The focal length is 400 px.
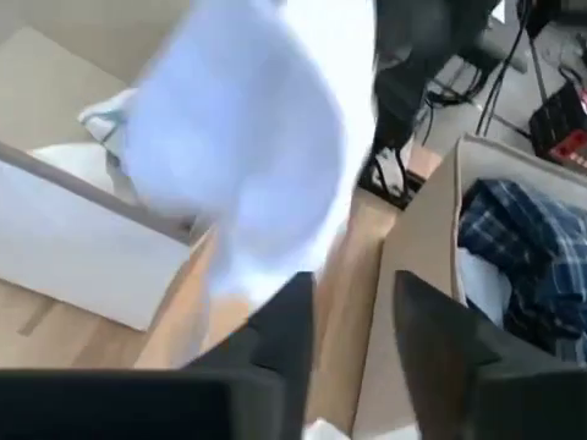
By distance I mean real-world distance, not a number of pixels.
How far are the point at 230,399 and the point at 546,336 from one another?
40.2cm

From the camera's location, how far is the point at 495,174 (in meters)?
0.431

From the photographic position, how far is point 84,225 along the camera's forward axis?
24.7 centimetres

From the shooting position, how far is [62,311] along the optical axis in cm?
37.3

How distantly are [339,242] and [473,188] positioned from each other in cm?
18.2

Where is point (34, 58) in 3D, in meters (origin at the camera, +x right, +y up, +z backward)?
(-0.296, 0.186, -0.464)

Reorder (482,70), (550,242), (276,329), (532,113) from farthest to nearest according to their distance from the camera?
(532,113)
(482,70)
(550,242)
(276,329)

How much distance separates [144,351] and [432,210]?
316 mm

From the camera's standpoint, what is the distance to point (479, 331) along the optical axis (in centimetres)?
6.9

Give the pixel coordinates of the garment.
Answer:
(246, 146)

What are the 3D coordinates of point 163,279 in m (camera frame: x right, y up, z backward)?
(-0.091, -0.041, -0.281)

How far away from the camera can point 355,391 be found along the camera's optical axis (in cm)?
43.0

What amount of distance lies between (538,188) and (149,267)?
1.328ft

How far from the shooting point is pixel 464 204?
0.451 m

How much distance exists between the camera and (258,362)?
0.061m

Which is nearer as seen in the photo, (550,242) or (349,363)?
(550,242)

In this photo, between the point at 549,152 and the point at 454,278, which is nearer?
the point at 454,278

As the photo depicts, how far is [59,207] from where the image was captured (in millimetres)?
238
